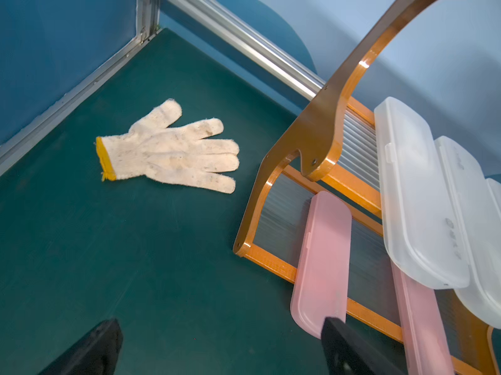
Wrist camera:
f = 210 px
Say whether the arm needs to shift left or right to align with the white glove.
1. left
2. right
1
Give the lateral move that would center the gripper on the plain pink case at <318, 301>.
1. right: 12.2 cm
2. left: 12.2 cm
1
What forward distance along the approach axis separates the fingertips from the plain pink case at <318, 301>?
1. 1.2 cm
2. 12.2 cm
3. 5.6 cm
4. 2.5 cm
2
Compute the distance along the gripper's forward axis from the finger tips to the white glove.
1. 100.9 cm
2. 48.9 cm
3. 23.7 cm
3
